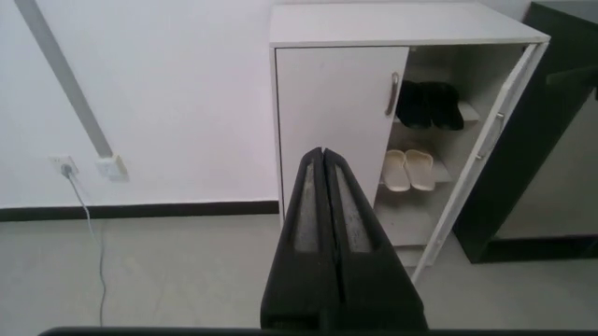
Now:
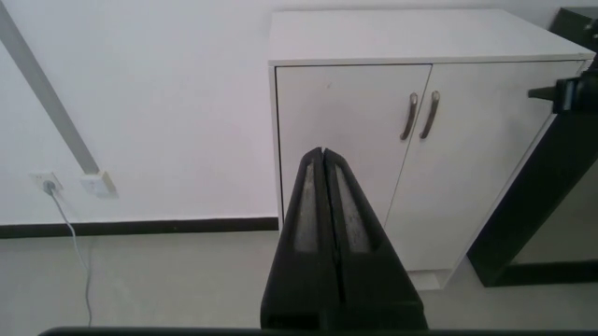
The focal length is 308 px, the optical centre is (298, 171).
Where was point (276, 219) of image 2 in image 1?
[277, 203]
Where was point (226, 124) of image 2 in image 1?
[230, 110]
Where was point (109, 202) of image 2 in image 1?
[121, 185]
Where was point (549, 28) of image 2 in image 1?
[522, 20]
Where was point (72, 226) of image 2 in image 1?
[87, 208]
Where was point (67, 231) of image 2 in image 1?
[83, 214]
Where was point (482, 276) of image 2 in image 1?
[468, 251]
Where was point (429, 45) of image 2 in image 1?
[407, 31]
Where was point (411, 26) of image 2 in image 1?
[394, 16]
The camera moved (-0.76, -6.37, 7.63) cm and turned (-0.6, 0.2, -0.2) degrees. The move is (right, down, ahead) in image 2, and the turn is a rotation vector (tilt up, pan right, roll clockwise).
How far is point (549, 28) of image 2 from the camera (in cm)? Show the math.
Same point in image 1: (522, 20)
Lens distortion: small
With the camera's turn undone = (522, 20) rotated by (0.6, -0.2, 0.2) degrees = (522, 17)
Parallax in x = 522 − 549 = -27 px
Pixels from centre = 522 − 298 = 224 px
Depth = (focal length × move right − pixels from centre × move ahead) ÷ parallax = (308 × (-0.76) − 224 × 7.63) ÷ (-27) = (-234.08 − 1709.12) ÷ (-27) = -1943.2 ÷ (-27) = 72.0 cm
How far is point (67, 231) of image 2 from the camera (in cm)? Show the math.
Same point in image 1: (83, 214)
Lens distortion: small
With the camera's turn undone = (83, 214) rotated by (0.6, -0.2, 0.2) degrees = (82, 210)
Parallax in y = 210 − 231 = -21 px
Pixels from centre = 210 − 171 = 39 px
Depth = (focal length × move down − pixels from centre × move ahead) ÷ parallax = (308 × (-6.37) − 39 × 7.63) ÷ (-21) = (-1961.96 − 297.57) ÷ (-21) = -2259.53 ÷ (-21) = 107.6 cm
